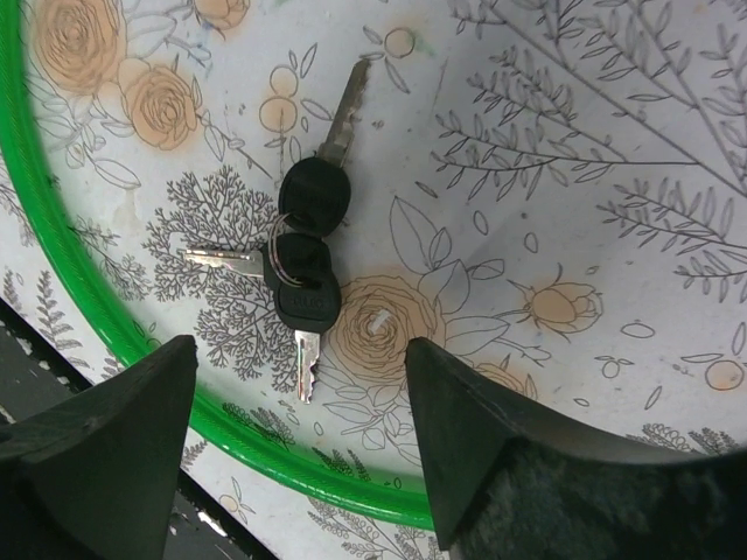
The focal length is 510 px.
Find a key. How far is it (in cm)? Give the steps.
Position in the image: (314, 195)
Opposite edges: (304, 233), (348, 79)
Span in pixels = sqrt((348 - 304)^2 + (233 - 79)^2) = 160 px
Physical span ≈ 4.8 cm
Depth = focal length * physical span / span in pixels = 510 * 4.8 / 160 = 15.3 cm
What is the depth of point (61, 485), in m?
0.07
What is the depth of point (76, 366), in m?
0.22
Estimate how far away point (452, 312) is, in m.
0.16
